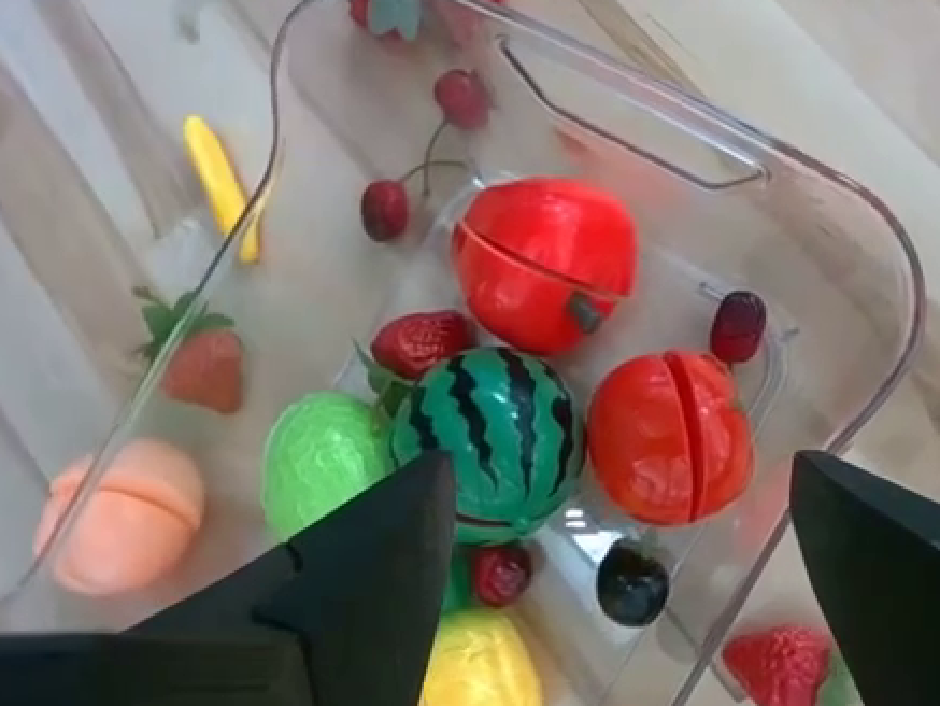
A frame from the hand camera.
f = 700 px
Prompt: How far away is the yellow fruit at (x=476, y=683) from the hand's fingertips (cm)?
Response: 13.5

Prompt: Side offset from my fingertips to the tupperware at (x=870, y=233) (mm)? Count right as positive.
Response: +95

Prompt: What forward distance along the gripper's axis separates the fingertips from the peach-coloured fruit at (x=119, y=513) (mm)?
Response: 113

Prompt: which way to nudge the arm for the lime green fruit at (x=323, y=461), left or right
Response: left

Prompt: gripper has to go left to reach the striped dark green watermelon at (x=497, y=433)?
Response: yes

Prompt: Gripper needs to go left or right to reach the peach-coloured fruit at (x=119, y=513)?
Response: left

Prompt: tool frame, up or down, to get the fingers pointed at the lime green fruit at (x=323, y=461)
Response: down

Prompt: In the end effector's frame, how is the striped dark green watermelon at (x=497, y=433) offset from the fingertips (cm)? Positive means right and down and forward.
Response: (-3.3, +3.4, +8.6)

